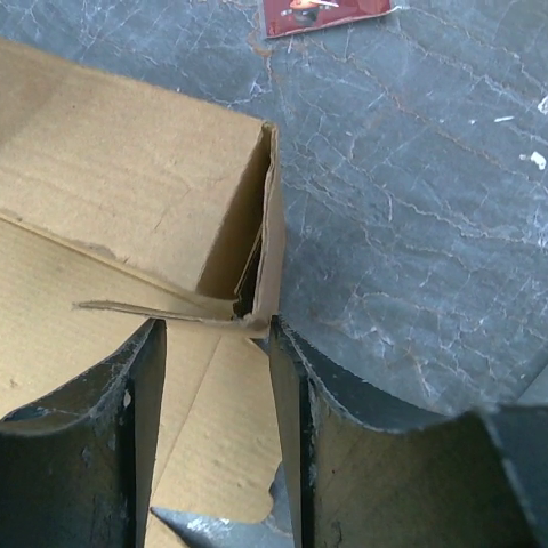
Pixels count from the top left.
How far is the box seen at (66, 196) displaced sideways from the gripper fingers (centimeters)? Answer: left 4.2 cm
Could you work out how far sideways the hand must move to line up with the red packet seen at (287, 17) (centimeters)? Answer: right 3.6 cm
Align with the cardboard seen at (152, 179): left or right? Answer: left
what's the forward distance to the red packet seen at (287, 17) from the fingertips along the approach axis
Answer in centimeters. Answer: about 15.5 cm
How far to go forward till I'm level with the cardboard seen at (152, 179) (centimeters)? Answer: about 1.7 cm
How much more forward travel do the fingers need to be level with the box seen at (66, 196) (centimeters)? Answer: about 1.7 cm
